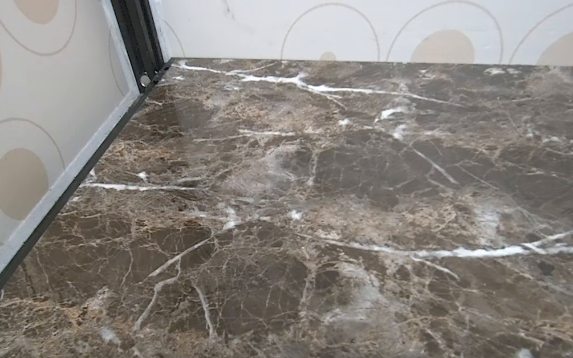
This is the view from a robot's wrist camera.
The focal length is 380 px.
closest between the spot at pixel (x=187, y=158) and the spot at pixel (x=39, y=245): The spot at pixel (x=39, y=245)
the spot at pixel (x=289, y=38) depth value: 44.4 centimeters
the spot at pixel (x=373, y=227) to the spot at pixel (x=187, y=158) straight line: 15.0 centimeters
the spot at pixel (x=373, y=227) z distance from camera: 24.4 centimeters
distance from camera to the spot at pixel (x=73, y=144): 37.3 centimeters
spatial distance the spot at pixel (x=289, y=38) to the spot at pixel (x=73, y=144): 25.1 centimeters
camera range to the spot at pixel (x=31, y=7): 32.1 centimeters
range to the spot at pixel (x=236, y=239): 23.9 centimeters
